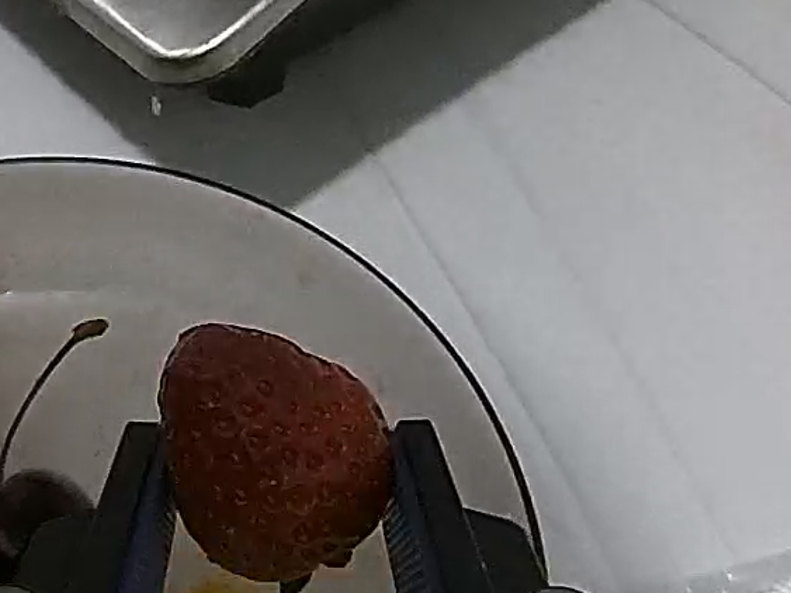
Input: The counter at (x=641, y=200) or the strawberry, which one's closer? Use a full sentence.
Output: From the camera's viewpoint, the closer of the strawberry and the counter is the strawberry.
Input: Using depth, how far is the counter from the strawberry at (x=276, y=453)? Use a full sentence.
Output: Measured in 3D, the distance from the counter to the strawberry is 164 millimeters.
Input: I'd like to know the width of the strawberry. Use a full sentence.
Output: The span of the strawberry from edge to edge is 29 millimeters.
